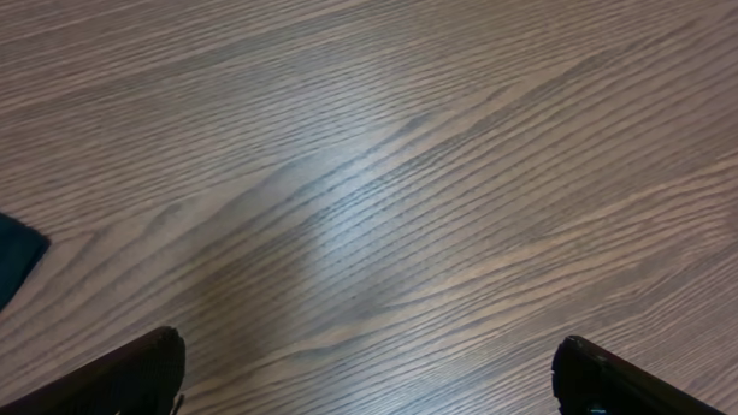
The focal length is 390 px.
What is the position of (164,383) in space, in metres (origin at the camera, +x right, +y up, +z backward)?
(-0.046, -0.040, -0.087)

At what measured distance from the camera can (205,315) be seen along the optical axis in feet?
0.86

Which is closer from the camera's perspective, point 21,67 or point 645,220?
point 21,67

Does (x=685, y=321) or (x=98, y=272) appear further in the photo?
(x=685, y=321)

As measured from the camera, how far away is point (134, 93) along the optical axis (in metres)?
0.26

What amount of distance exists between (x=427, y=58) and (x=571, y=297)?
21.8 centimetres

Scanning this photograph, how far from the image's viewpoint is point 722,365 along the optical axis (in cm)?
32.4

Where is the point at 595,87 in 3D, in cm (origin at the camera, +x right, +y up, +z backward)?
(18.6, 9.9, -31.8)

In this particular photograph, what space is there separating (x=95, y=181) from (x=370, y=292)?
198 millimetres

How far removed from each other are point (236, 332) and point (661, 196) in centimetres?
35.4

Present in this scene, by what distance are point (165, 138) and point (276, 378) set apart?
0.590 ft

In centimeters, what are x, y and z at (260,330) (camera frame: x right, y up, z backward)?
(-7.4, -8.4, -26.8)

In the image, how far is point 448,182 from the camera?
0.966ft

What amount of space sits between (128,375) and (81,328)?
0.23 metres

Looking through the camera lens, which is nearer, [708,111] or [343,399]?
[343,399]

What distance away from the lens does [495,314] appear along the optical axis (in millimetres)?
295

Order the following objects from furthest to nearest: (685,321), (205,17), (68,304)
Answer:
(685,321) → (205,17) → (68,304)

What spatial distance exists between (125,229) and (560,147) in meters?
0.32

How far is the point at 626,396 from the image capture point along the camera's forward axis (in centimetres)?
6.9

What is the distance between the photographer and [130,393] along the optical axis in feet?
0.25

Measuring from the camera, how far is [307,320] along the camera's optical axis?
0.895 ft

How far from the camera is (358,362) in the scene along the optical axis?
0.908 ft

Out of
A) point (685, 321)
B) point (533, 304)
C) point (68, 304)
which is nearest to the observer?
point (68, 304)
